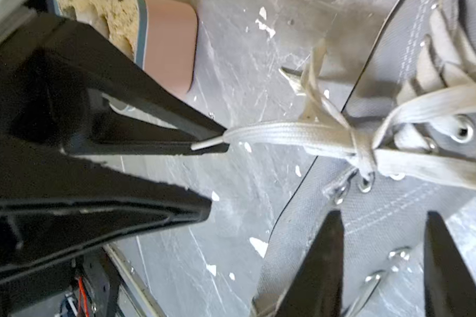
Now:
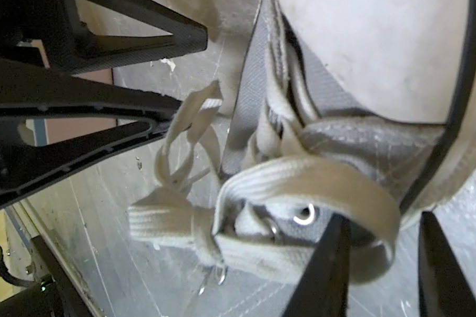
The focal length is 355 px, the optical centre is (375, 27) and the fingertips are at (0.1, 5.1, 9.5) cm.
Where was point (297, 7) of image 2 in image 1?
out of view
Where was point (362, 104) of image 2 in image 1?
out of view
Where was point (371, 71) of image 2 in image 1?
out of view
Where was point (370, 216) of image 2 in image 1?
out of view
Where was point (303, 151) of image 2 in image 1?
out of view
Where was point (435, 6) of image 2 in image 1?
out of view
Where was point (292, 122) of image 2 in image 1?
[459, 65]
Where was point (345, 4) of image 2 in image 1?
out of view
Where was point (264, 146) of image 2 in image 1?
[429, 83]
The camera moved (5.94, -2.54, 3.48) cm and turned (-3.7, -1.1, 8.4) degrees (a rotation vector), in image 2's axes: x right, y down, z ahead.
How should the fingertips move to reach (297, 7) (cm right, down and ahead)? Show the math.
In image 1: out of view, so can't triangulate
Depth by eye ≈ 9.7 cm
Right of the camera = (x - centre x) × depth / focal length = (297 - 375) × 9.7 / 355 = -2.1 cm
Down from the camera = (y - centre y) × depth / focal length = (7 - 27) × 9.7 / 355 = -0.5 cm
Offset = (right, down, depth) - fingertips = (-2.1, -0.5, 9.7) - (0.1, 5.1, 9.5) = (-2.2, -5.6, 0.2) cm
Between the fingers? no
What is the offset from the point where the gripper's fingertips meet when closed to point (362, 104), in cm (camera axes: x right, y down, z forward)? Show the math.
In image 1: out of view, so can't triangulate
Depth by eye ≈ 8.7 cm
Right of the camera = (x - centre x) × depth / focal length = (362 - 375) × 8.7 / 355 = -0.3 cm
Down from the camera = (y - centre y) × depth / focal length = (104 - 27) × 8.7 / 355 = 1.9 cm
Offset = (right, down, depth) - fingertips = (-0.3, 1.9, 8.7) - (0.1, 5.1, 9.5) = (-0.4, -3.2, -0.8) cm
Between the fingers? no
